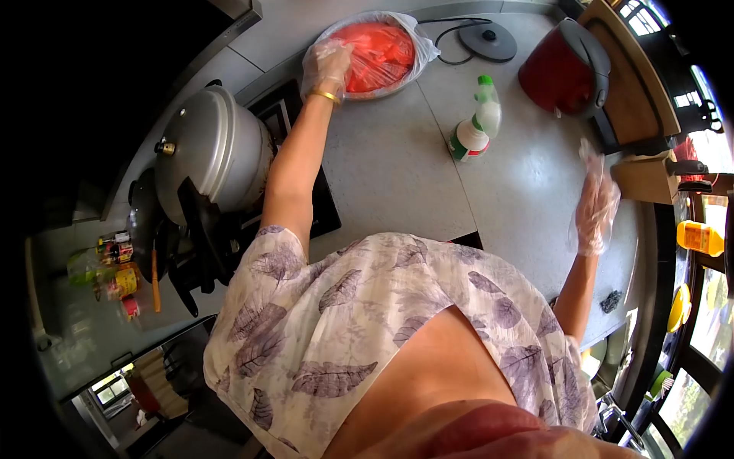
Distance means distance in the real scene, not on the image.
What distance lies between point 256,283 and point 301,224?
14.2 cm

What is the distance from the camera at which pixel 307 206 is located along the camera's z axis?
32.7cm

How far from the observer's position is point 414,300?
19.9 centimetres

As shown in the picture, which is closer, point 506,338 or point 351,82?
point 506,338

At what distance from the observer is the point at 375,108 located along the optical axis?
47.8 centimetres

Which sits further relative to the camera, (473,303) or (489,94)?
(489,94)

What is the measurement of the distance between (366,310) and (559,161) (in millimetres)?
559

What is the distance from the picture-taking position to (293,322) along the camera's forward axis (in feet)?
0.547

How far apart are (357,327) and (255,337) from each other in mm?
81

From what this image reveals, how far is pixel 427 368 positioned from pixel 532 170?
501mm

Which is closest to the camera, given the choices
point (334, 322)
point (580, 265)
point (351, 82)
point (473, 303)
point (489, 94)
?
point (334, 322)

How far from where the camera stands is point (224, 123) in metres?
0.274

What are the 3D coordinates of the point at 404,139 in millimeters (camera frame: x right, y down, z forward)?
(47, -234, 482)

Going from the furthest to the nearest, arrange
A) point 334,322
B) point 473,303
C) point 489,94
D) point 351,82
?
point 351,82 → point 489,94 → point 473,303 → point 334,322

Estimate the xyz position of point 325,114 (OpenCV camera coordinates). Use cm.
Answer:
(-8.8, -20.2, 31.7)

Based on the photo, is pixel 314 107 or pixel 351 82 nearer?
pixel 314 107

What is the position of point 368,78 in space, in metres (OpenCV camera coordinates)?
(-0.026, -0.310, 0.359)

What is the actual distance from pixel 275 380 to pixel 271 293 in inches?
2.90

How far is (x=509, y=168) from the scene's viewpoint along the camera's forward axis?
1.480ft

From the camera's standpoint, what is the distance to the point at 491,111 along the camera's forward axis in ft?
0.837

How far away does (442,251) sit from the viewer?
0.909ft

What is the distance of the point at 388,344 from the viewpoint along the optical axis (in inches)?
6.22

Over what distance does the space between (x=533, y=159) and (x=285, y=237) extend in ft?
1.730
